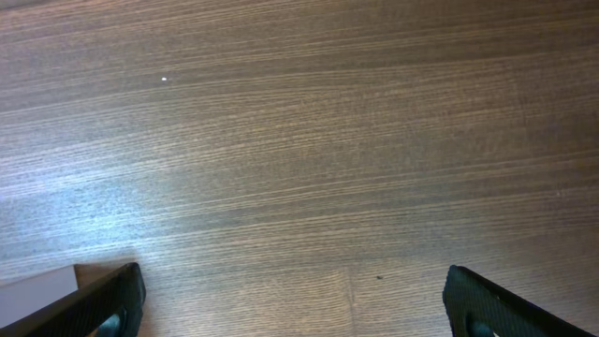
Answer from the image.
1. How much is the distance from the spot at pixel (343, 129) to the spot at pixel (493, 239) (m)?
That's roughly 0.155 m.
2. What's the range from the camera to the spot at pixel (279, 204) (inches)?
It's about 10.2 in away.
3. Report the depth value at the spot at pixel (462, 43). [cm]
I'd say 26.6 cm.
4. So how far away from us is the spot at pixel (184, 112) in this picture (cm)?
About 26.8 cm from the camera.
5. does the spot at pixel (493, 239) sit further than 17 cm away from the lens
yes
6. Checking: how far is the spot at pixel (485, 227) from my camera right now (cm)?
The depth is 25.2 cm.
